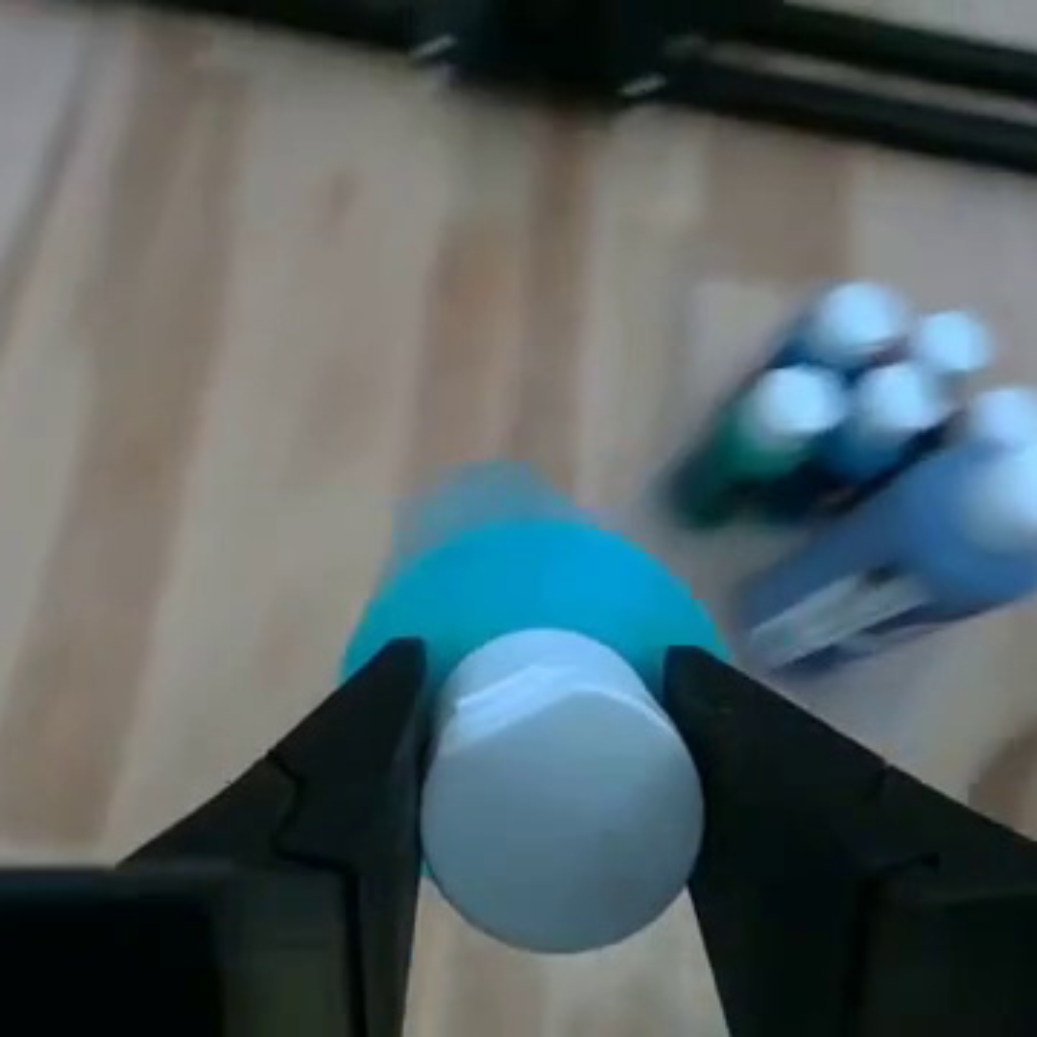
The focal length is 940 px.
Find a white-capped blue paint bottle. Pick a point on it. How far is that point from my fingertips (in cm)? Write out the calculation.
Where the fingertips would meet: pixel (554, 682), depth ~ 10.9 cm
White-capped blue paint bottle: pixel (952, 545), depth ~ 27.7 cm
Forward = object depth - fingertip depth = 27.7 - 10.9 = 16.8 cm
Right of the fingertips ~ 13.5 cm
Down from the fingertips ~ -1.2 cm
Straight-line distance = sqrt(forward**2 + right**2 + down**2) = sqrt(16.8**2 + 13.5**2 + (-1.2)**2) = 21.6 cm
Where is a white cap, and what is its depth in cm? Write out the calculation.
Location: (560, 790)
Opposite edges: (561, 632), (561, 952)
Size in pixels = 952 - 632 = 320 px
Actual size ~ 3.1 cm
Depth = focal length * actual size / size in pixels = 940 * 3.1 / 320 = 9.1 cm
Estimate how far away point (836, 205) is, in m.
0.493
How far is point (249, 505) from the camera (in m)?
0.394
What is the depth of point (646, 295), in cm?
45.7
